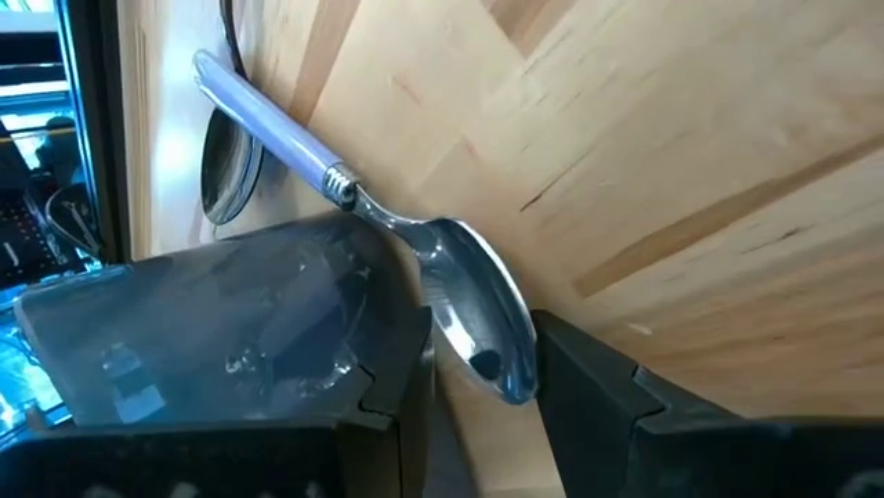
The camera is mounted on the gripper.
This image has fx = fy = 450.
Is the gripper located right or left of the lilac handle @ (235, 96) in the camera view? Answer: right
Left or right in the image: which way should the black spoon @ (231, 147) be moved to line up with the gripper? Answer: right
